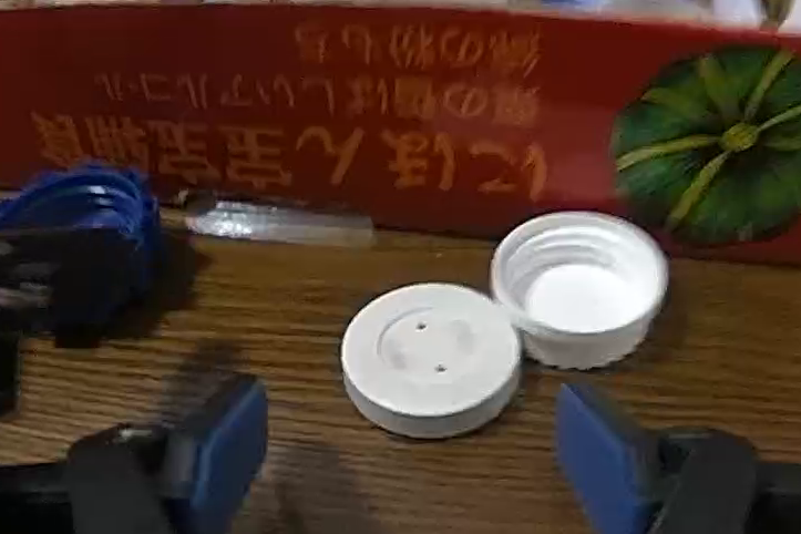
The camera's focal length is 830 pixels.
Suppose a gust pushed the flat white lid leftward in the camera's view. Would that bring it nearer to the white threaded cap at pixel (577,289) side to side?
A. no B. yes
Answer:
A. no
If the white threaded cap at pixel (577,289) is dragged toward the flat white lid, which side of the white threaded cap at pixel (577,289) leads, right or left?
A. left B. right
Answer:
A. left
